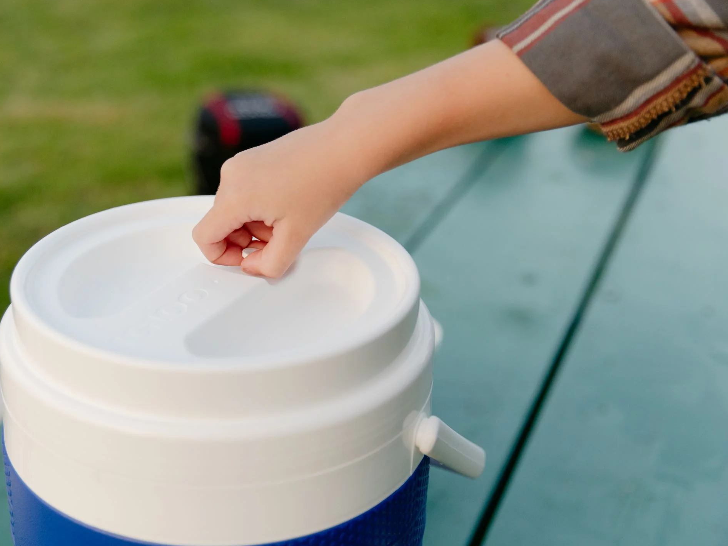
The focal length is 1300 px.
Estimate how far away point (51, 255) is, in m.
0.70
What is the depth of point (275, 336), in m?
0.67
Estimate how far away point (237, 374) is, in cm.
59.8
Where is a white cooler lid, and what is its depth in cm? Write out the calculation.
Location: (212, 377)
Edges: (2, 369), (428, 388)
Span in the image = sqrt((428 - 2)^2 + (388 - 369)^2) = 426 px
Physical span ≈ 20.4 cm
Depth = focal length * physical span / span in the image = 1300 * 20.4 / 426 = 62.3 cm
